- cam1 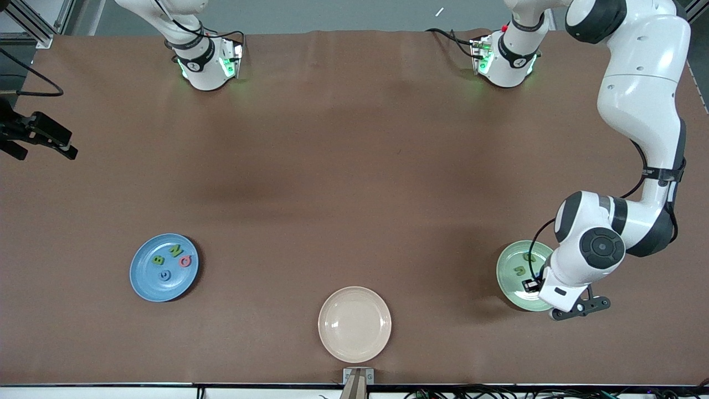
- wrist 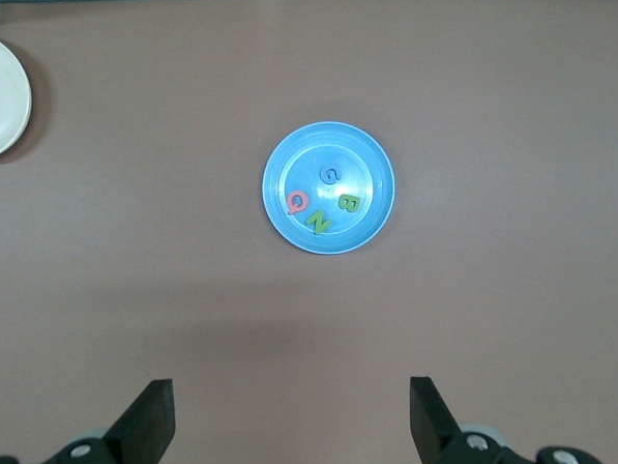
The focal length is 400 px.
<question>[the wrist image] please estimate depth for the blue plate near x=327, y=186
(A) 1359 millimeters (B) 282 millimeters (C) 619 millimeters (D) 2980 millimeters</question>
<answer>(C) 619 millimeters</answer>
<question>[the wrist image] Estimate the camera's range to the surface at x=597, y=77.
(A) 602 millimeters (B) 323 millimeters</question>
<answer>(A) 602 millimeters</answer>
